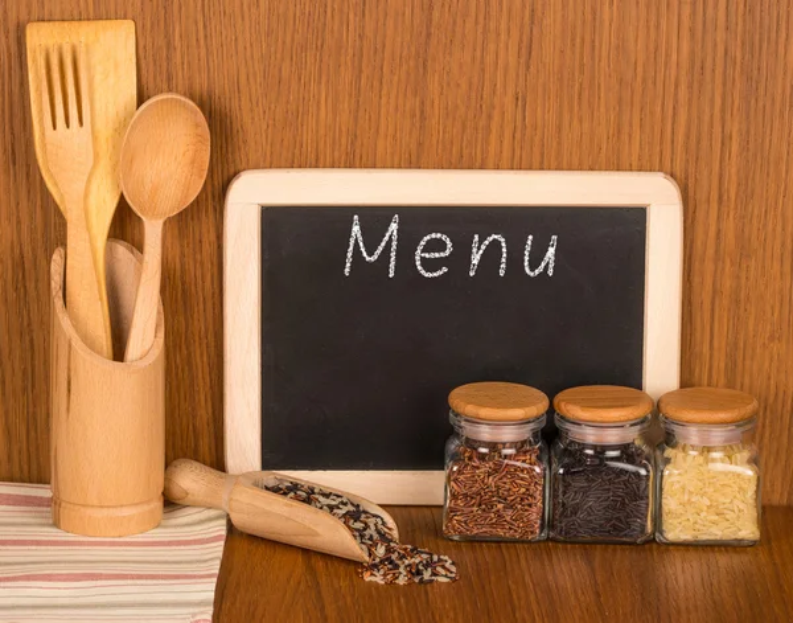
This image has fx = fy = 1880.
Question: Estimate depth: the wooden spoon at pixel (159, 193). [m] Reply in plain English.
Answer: 1.021 m.

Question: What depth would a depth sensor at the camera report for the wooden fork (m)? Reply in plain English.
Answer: It's roughly 1.028 m from the lens.

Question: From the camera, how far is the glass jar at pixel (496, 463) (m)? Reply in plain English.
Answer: It's roughly 1.013 m from the lens.

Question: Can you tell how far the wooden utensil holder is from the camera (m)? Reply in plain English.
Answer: Estimated at 0.998 m.

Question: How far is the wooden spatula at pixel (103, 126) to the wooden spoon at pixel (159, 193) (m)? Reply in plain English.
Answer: That's roughly 0.049 m.

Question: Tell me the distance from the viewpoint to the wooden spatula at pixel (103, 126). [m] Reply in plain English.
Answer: Somewhere near 1.029 m.

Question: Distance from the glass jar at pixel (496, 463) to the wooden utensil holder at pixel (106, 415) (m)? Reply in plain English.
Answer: ~0.210 m

